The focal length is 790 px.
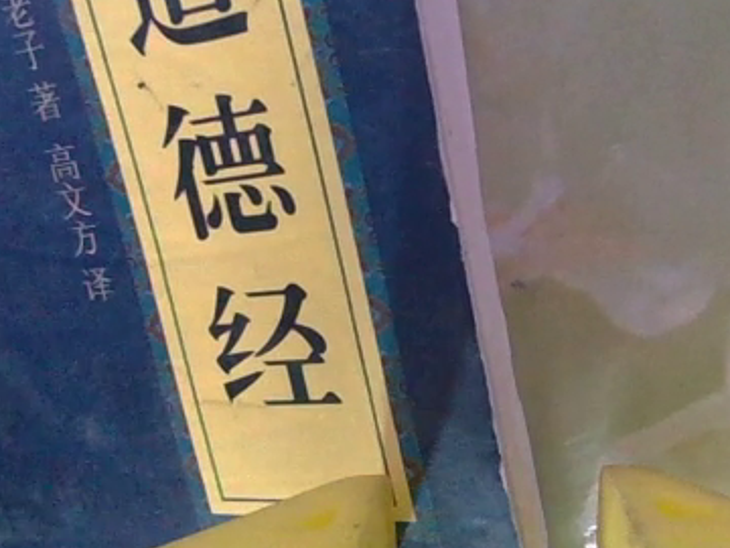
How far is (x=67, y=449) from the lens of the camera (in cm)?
11.8

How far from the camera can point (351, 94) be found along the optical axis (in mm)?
86

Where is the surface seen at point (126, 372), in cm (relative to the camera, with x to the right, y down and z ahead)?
(-3.0, 1.2, 10.9)

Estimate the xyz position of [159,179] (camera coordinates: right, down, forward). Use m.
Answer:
(-0.024, -0.011, 0.097)

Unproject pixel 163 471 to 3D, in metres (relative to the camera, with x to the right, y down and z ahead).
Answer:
(-0.026, 0.026, 0.112)

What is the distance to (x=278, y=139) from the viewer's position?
90 mm

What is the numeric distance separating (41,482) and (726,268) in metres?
0.099

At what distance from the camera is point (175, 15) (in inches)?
3.54

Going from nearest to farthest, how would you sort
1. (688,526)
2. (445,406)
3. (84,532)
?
1. (688,526)
2. (445,406)
3. (84,532)

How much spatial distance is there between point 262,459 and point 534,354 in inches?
1.44

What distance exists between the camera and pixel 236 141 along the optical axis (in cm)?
9.2

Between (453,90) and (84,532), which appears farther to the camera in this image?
(84,532)

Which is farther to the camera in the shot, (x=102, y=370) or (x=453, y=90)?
(x=102, y=370)

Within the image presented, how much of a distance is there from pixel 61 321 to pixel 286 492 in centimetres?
3.7

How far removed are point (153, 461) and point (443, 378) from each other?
43 millimetres

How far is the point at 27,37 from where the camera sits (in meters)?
0.099

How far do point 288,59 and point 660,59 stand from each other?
0.041m

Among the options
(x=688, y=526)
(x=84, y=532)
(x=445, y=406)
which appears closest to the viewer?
(x=688, y=526)

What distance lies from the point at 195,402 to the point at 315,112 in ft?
0.136

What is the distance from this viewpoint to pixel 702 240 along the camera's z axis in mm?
87

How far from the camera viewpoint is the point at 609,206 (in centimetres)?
9.0

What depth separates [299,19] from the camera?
0.085 metres

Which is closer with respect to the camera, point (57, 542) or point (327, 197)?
point (327, 197)
